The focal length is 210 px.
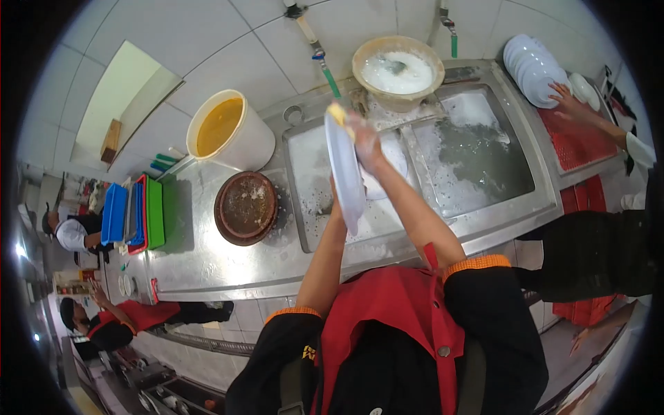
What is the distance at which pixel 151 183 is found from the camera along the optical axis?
2.594 ft

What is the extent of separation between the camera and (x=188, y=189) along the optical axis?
0.827 metres

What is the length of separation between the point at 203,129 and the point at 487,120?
3.437 feet

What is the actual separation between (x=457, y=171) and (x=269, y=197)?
25.41 inches

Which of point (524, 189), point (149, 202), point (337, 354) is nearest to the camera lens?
point (337, 354)

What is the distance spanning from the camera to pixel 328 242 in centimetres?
44.6

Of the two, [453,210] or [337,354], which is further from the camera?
[453,210]

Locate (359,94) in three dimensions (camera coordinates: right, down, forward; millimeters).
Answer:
(79, -428, 663)

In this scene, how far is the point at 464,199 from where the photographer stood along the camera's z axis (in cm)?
64.7

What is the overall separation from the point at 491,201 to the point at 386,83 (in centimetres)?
53.9

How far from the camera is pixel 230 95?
51.2cm

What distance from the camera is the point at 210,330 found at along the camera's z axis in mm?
1695

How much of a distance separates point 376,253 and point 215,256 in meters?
0.634

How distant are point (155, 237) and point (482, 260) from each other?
1253 mm

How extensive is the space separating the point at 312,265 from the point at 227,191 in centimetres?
42.5

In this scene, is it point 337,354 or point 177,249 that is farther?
point 177,249

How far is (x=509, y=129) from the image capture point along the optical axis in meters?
0.580

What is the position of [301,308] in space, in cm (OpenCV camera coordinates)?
(-7.1, 18.4, 39.0)

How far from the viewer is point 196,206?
0.804 metres

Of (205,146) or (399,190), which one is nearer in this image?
(399,190)

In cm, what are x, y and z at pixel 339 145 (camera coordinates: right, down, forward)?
(0.4, -10.4, 30.1)

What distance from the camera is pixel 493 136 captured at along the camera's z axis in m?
0.613

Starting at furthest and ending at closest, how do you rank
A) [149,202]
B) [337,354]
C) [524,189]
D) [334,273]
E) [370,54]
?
[149,202]
[524,189]
[370,54]
[334,273]
[337,354]
